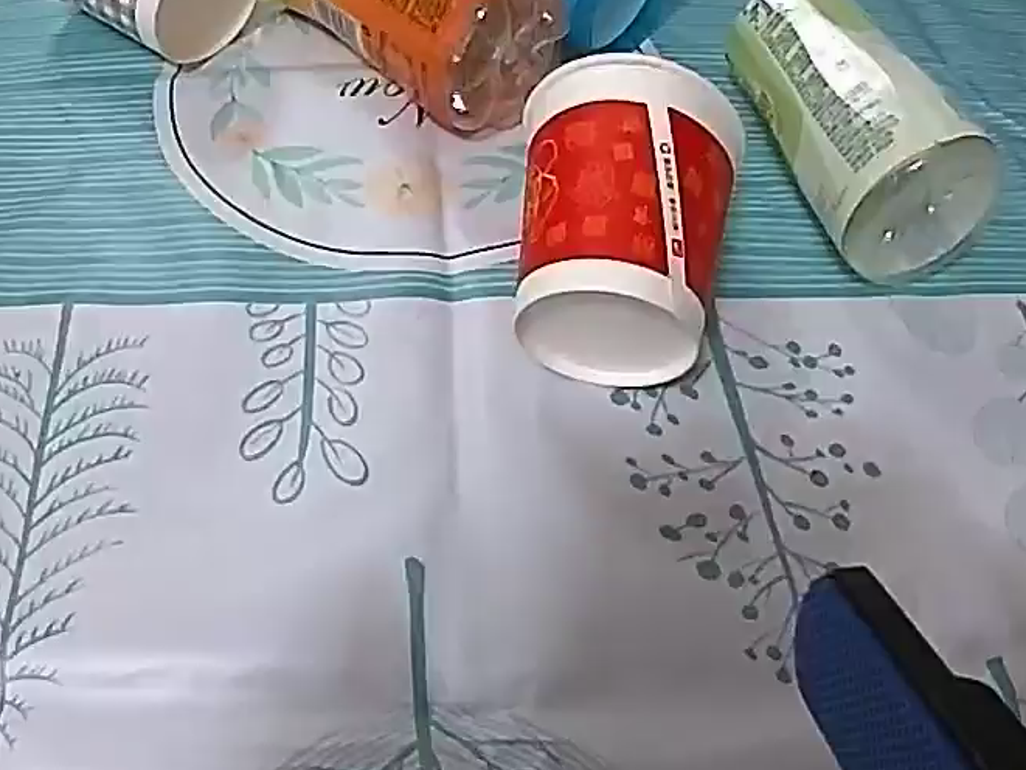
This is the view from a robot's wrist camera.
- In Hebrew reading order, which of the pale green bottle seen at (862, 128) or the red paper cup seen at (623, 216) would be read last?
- the red paper cup
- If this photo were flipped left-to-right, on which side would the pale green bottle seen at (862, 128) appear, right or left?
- left
